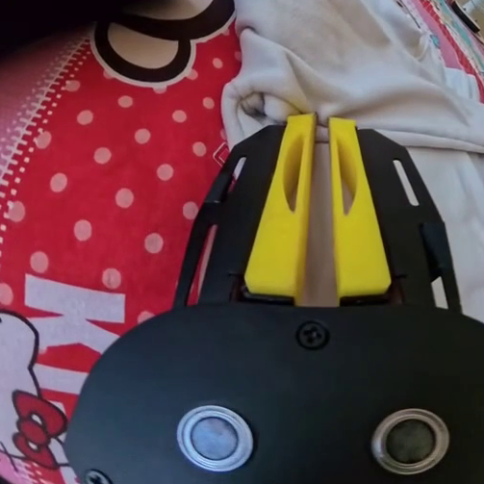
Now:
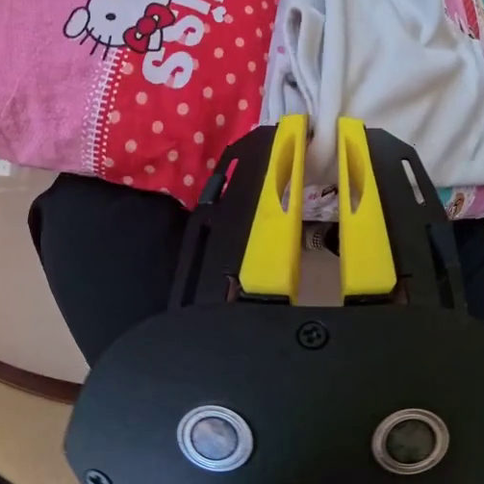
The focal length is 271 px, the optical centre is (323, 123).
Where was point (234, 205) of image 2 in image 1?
on the gripper
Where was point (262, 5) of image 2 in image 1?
hidden
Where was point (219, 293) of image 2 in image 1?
on the gripper
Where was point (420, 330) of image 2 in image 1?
on the gripper
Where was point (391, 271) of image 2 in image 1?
on the gripper
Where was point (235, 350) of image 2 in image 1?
on the gripper
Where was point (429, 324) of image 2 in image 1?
on the gripper
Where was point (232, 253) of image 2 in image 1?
on the gripper
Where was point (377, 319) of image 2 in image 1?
on the gripper
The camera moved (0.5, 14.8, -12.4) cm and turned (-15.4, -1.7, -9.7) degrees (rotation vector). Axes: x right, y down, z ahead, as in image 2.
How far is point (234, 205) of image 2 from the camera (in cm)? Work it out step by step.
Match in image 1: it moves with the camera, so can't triangulate
Estimated depth ≈ 8.0 cm
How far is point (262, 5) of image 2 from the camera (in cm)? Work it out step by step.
Match in image 1: hidden, so can't triangulate
Estimated depth ≈ 22.2 cm
